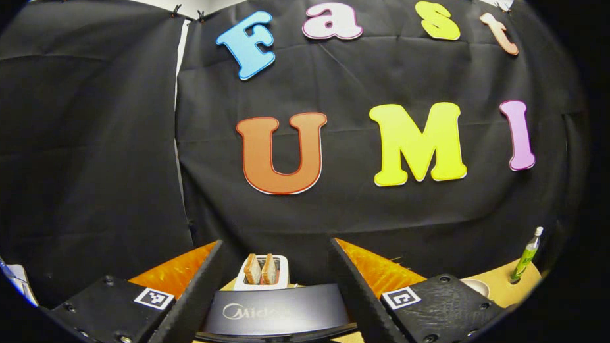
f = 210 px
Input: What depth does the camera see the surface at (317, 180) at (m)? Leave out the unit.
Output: 0.691
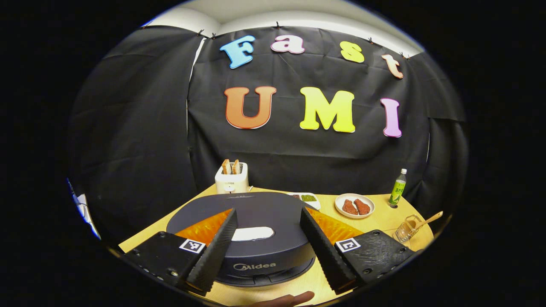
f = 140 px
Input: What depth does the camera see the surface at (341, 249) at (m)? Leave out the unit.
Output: 0.058
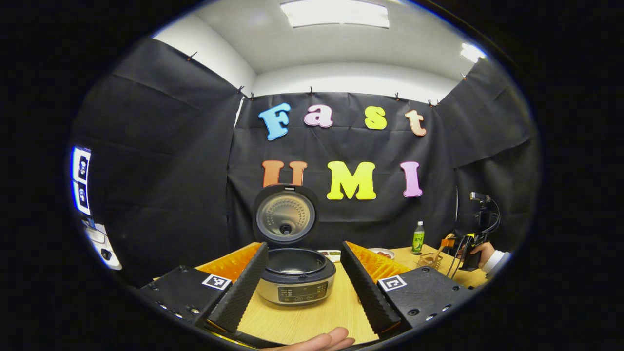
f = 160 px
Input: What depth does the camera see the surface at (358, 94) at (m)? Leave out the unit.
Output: 1.134
